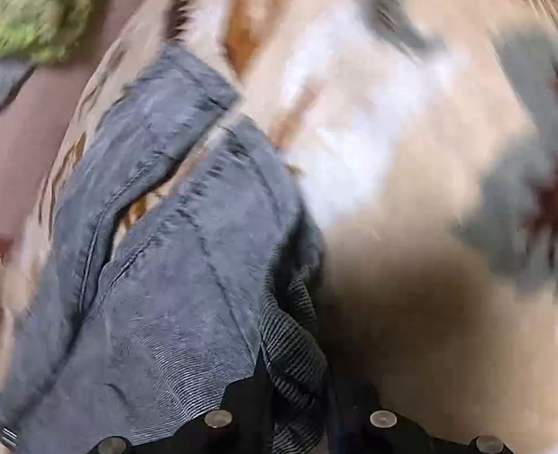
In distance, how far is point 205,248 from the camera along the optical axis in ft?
0.59

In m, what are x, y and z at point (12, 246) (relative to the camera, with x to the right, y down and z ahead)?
(-0.644, 0.028, 0.659)

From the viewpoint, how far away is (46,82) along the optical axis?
496mm

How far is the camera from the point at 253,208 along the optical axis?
167 mm

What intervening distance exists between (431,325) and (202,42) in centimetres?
29.7

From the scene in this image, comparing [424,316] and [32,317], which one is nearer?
[424,316]

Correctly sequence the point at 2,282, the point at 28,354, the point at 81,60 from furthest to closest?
the point at 2,282
the point at 81,60
the point at 28,354

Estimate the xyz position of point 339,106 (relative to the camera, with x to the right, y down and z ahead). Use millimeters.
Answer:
(29, -59, 161)

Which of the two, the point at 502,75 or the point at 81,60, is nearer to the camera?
the point at 502,75

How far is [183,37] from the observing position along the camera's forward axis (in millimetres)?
316

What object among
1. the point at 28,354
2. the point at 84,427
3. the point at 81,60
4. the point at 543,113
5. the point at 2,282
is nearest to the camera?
the point at 543,113

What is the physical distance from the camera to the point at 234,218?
0.17 metres

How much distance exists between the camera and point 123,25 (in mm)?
495

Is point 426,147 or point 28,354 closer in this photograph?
point 426,147

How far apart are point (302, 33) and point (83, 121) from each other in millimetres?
413

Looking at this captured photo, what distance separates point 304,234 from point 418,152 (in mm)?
59

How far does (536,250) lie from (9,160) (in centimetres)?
80.0

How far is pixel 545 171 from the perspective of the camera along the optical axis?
98mm

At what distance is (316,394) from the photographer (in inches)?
3.96

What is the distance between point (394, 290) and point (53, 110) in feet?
2.21

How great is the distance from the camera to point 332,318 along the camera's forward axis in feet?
0.44

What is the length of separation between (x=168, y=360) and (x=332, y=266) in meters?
0.10

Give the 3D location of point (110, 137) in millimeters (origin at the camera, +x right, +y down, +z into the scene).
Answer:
(-149, -81, 276)
